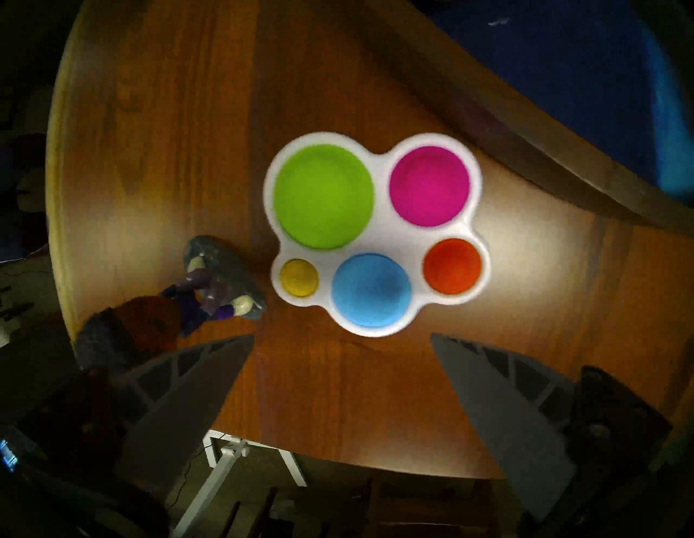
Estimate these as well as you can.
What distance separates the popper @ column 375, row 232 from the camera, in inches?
6.0 inches
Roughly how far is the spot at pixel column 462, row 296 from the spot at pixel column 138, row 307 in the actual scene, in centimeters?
16.8 centimeters
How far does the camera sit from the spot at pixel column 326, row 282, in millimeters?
166 millimeters
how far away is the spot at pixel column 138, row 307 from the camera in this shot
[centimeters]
10.9 centimeters
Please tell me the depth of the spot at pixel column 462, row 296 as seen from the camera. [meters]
0.152 meters
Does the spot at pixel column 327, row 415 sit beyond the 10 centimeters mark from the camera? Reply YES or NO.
YES
